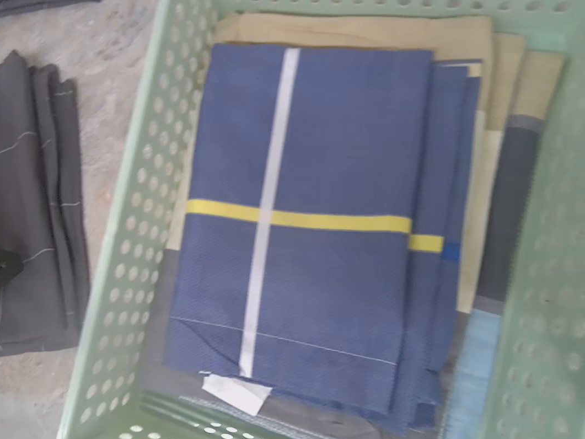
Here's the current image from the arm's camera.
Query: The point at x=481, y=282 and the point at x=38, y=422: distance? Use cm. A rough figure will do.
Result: Close to 36 cm.
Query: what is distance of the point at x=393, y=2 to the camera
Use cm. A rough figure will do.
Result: 28 cm from the camera.
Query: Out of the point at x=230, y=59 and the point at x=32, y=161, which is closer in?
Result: The nearer one is the point at x=230, y=59.
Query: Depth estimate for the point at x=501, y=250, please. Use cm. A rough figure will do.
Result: Approximately 26 cm.
